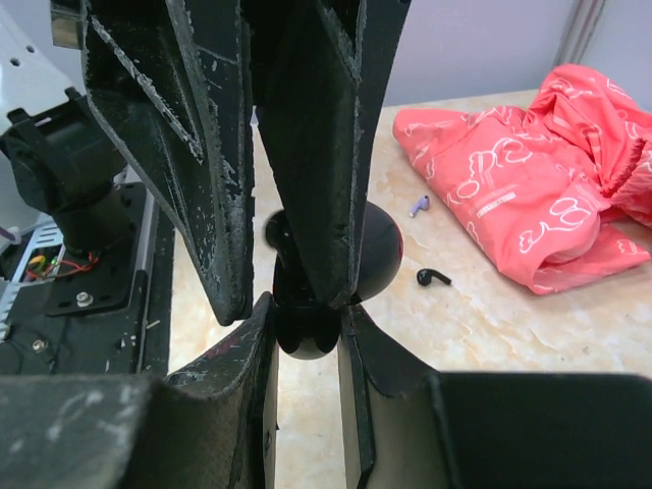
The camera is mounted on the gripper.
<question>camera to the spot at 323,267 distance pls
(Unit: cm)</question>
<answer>Approximately 10.5 cm</answer>
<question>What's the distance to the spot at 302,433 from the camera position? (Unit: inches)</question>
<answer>Approximately 11.2 in</answer>
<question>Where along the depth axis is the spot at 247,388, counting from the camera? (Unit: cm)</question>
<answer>Approximately 7.5 cm</answer>
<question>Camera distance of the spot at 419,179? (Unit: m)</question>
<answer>Approximately 0.504 m</answer>
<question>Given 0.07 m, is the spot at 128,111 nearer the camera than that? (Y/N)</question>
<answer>N</answer>
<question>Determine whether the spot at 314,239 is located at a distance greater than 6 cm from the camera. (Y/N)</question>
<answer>Y</answer>
